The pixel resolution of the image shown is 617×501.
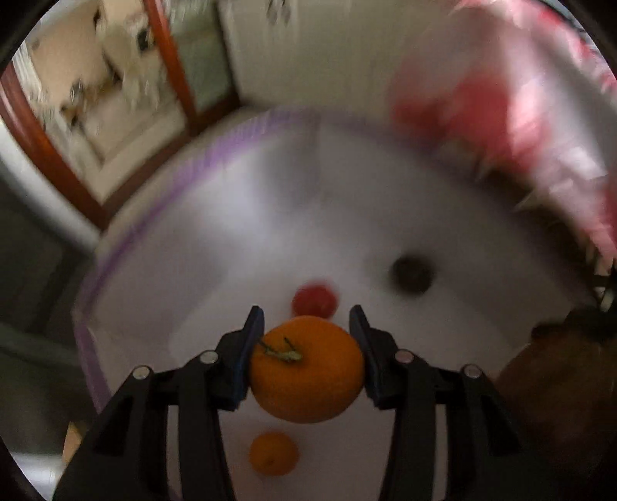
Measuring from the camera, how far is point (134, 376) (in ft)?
0.183

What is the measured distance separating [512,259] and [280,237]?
8.29 inches

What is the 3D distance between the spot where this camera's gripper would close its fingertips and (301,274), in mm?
92

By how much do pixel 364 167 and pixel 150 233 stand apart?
0.530 ft

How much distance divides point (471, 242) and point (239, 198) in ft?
0.595

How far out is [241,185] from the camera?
0.174m

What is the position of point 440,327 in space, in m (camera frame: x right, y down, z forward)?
(0.123, 0.068, 0.188)

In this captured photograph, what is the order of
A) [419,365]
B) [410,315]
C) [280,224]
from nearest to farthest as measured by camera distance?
[419,365] → [410,315] → [280,224]

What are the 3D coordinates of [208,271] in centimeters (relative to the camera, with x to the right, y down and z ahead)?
(-8.7, 1.5, 19.6)

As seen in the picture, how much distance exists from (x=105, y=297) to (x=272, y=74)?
1129 millimetres

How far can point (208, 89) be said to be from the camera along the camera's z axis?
1028mm

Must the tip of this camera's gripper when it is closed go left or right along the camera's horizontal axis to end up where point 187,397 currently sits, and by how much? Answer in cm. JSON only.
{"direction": "left", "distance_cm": 3.4}

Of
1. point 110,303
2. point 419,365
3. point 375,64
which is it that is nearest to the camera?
point 419,365

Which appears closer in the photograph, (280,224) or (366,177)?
(366,177)

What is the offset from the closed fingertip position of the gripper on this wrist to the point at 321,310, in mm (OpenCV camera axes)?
(11, 12, 62)

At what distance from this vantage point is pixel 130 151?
44.28 inches

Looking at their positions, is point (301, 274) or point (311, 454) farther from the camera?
point (301, 274)

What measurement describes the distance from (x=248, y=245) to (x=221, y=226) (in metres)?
0.043

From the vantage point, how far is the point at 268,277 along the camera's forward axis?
0.222m

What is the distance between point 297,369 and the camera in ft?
0.237

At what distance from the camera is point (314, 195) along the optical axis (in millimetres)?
247

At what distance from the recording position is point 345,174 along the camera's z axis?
191 millimetres

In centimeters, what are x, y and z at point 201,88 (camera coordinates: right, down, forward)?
(-59.4, -92.2, 98.6)

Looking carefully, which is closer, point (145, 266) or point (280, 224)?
point (145, 266)

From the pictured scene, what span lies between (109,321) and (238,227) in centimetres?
13.4

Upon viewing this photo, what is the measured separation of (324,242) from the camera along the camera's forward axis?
236 millimetres

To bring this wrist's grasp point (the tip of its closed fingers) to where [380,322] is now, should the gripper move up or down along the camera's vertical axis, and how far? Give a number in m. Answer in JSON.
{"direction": "down", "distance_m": 0.025}
